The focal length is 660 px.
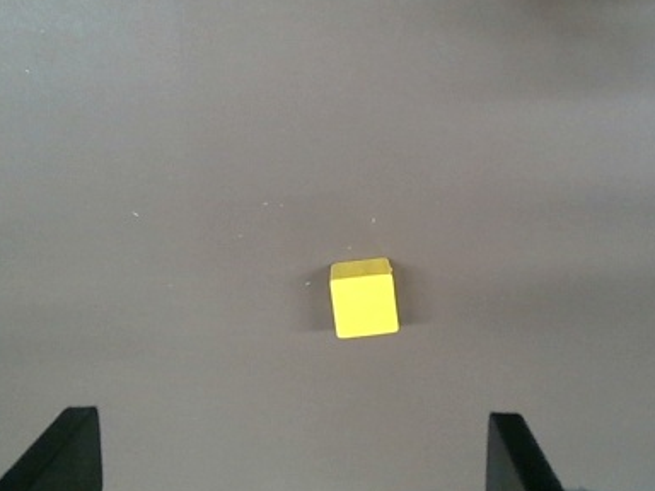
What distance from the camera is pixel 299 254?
0.567 m

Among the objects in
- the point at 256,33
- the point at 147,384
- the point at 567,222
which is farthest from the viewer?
the point at 147,384

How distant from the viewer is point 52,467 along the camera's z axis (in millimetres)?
129

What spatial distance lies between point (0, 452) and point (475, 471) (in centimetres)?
43.4

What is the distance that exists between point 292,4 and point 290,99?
7.6cm

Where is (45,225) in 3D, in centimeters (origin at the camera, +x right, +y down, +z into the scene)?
(-24.0, -1.8, 56.6)

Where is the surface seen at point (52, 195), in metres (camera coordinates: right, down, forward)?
(-0.232, -0.043, 0.559)

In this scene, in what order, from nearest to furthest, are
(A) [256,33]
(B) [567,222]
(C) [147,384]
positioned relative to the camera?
(A) [256,33] → (B) [567,222] → (C) [147,384]

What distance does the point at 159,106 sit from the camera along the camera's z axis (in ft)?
1.761

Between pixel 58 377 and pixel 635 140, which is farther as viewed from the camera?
pixel 58 377

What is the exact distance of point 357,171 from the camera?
0.547 m

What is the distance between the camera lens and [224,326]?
586 mm

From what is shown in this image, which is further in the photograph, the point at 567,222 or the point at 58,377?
the point at 58,377

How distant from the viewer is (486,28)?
20.18 inches

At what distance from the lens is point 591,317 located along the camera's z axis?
22.64 inches

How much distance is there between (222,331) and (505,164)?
0.282 meters

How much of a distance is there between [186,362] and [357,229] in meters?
0.193

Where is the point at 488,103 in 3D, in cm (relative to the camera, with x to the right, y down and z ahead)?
(13.2, -11.7, 52.8)

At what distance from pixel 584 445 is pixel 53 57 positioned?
1.872ft

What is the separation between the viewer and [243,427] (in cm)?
61.2

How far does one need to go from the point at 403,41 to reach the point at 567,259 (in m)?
0.232

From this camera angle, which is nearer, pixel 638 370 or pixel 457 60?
pixel 457 60

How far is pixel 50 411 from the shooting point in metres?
0.613
